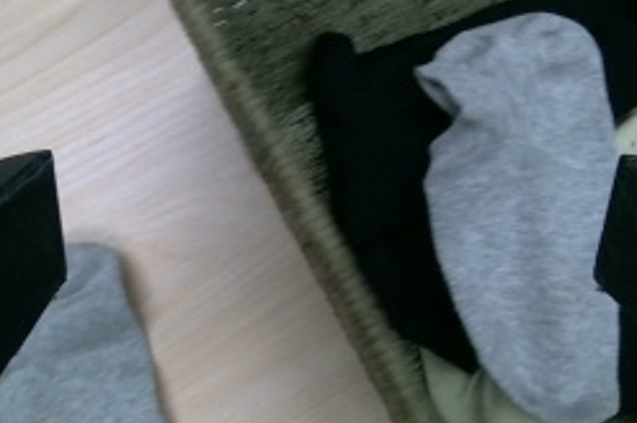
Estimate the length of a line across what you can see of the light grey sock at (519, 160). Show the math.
True size ~ 14.5 cm
Edge pixels: (510, 18), (537, 417)
Size in the image = sqrt((537 - 510)**2 + (417 - 18)**2) = 400 px
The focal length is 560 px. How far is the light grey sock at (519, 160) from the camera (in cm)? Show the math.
Distance from the camera = focal length * true size / size in the image = 560 * 14.5 / 400 = 20.3 cm
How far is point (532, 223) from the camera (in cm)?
20.0
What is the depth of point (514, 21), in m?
0.219
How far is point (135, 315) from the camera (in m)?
0.245
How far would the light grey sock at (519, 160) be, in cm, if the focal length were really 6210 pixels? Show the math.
Distance from the camera = focal length * true size / size in the image = 6210 * 14.5 / 400 = 225.1 cm
